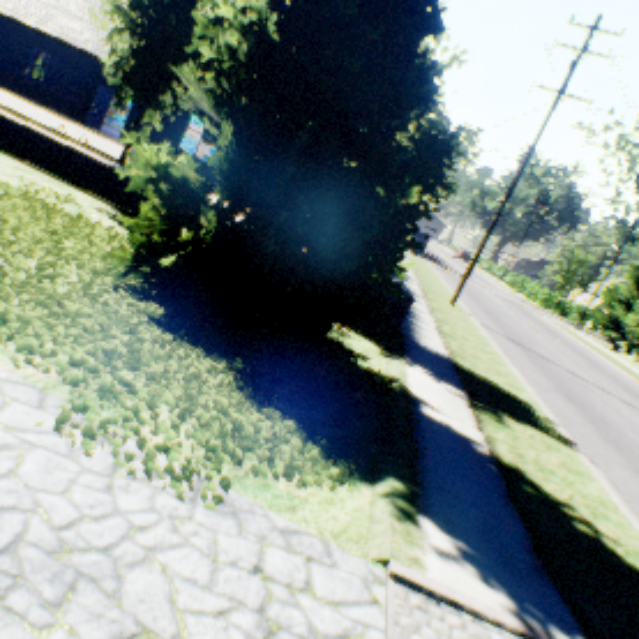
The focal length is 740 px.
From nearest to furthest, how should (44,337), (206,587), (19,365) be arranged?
1. (206,587)
2. (19,365)
3. (44,337)

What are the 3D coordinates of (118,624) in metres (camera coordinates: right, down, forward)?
(-1.05, 1.56, 3.80)

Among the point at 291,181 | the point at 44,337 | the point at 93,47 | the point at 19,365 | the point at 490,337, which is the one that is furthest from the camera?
the point at 93,47

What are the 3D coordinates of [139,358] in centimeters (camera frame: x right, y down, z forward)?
(-187, 39, 743)

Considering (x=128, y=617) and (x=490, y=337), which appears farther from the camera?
(x=490, y=337)

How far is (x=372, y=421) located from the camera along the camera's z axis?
958cm

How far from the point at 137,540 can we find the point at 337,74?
7487 millimetres

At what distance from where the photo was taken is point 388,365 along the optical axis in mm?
13282

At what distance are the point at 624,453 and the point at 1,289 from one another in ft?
43.0

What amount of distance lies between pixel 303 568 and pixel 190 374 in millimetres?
3102

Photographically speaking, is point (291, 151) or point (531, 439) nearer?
point (291, 151)

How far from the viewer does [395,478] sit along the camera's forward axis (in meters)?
7.61

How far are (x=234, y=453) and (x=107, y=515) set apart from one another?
1821mm

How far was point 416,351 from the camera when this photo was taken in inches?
613

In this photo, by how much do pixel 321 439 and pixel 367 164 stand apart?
4.36 m

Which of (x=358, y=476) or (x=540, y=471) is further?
(x=540, y=471)

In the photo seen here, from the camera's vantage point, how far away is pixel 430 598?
575 centimetres

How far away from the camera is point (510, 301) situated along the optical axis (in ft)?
194

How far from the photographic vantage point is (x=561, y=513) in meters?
9.25

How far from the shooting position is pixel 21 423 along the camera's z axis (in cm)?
519

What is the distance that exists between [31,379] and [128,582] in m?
2.43

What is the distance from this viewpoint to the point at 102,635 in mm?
3665

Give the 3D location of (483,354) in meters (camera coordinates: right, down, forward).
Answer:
(4.16, 0.84, 20.04)
